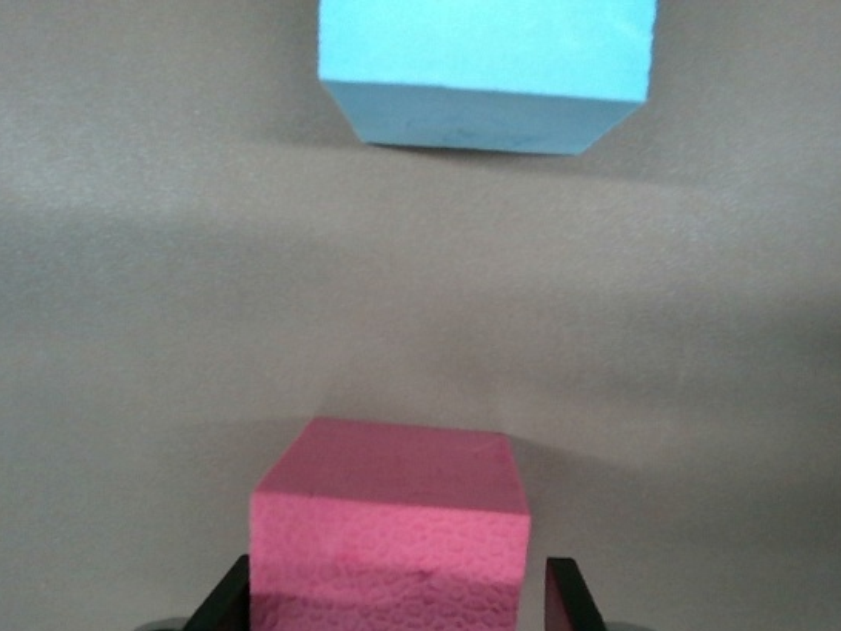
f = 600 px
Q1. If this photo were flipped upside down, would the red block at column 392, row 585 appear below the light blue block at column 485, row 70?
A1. no

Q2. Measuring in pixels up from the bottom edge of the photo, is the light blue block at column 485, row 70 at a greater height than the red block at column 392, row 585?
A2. yes

